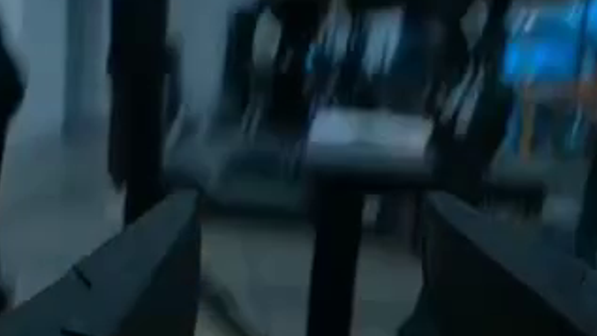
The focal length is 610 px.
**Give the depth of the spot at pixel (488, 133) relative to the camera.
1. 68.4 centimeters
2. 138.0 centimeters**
1. 68.4 centimeters

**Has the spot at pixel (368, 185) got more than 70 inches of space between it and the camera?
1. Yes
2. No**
2. No

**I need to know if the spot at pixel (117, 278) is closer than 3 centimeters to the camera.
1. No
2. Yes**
1. No

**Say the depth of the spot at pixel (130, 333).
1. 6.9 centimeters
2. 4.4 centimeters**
1. 6.9 centimeters

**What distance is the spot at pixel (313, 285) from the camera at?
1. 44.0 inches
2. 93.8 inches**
1. 44.0 inches

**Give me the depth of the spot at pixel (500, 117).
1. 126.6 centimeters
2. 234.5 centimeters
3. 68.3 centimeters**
3. 68.3 centimeters

